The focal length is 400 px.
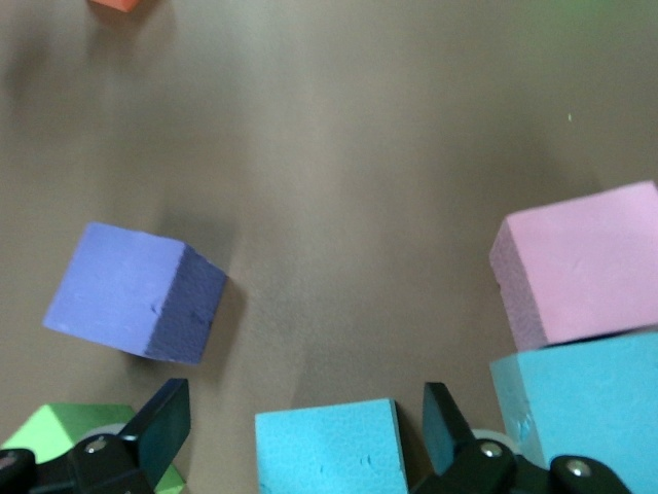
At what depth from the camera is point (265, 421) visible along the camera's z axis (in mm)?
165

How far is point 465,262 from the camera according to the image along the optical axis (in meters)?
0.24

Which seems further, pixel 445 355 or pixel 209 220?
pixel 209 220

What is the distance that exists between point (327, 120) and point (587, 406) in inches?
8.90

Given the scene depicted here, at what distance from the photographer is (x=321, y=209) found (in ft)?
0.86

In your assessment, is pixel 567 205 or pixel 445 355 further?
pixel 445 355

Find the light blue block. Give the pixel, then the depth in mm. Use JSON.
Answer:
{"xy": [329, 450], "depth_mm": 157}

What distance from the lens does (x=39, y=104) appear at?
0.33 metres

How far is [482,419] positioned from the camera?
20.7cm

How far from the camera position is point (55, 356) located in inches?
9.93

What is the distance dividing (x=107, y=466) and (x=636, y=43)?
36.9 cm

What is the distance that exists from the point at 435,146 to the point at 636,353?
0.16 metres

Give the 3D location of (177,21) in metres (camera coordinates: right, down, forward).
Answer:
(-0.134, -0.200, 0.343)

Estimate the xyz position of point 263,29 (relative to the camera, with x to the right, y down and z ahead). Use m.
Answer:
(-0.056, -0.182, 0.325)

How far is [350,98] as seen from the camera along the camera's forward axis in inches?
11.35

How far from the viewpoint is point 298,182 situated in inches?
10.64

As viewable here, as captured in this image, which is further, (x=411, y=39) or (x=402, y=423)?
(x=411, y=39)

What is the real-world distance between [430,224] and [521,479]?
165 mm
